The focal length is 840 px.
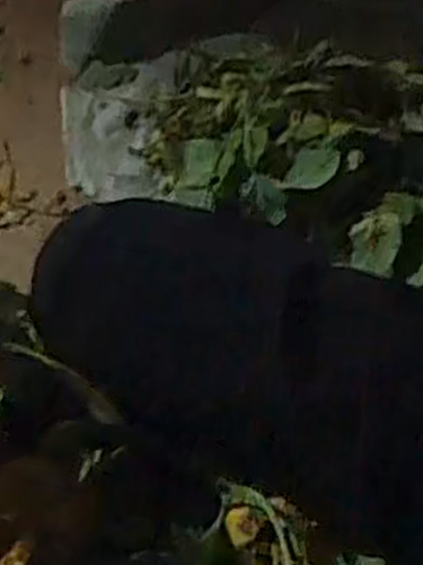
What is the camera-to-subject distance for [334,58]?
3.449 feet

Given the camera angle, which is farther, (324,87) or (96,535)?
(324,87)

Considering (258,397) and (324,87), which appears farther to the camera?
(324,87)

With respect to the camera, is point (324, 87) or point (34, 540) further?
point (324, 87)

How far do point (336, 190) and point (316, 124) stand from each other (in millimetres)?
89

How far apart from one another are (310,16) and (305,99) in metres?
0.261

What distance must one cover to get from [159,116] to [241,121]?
5.07 inches

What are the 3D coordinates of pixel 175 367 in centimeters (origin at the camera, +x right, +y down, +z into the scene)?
(-2.1, 4.9, 48.6)

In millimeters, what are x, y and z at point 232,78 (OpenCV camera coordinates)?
(26, -253, 1062)

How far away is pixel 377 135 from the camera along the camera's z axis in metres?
0.983

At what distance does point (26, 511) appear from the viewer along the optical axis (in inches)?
18.13

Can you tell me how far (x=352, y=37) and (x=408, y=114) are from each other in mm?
296

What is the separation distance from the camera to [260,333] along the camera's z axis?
0.487m

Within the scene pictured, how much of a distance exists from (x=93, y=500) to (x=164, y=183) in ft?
2.093

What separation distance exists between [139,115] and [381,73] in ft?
1.011

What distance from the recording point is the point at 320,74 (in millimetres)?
1030

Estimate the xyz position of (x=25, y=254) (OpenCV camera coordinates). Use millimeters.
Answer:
(-238, -35, 1070)

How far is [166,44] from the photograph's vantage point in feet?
3.831

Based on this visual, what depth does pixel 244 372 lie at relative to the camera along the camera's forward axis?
0.488 m

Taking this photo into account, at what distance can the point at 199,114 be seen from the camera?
3.482 feet

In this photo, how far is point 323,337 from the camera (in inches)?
19.15
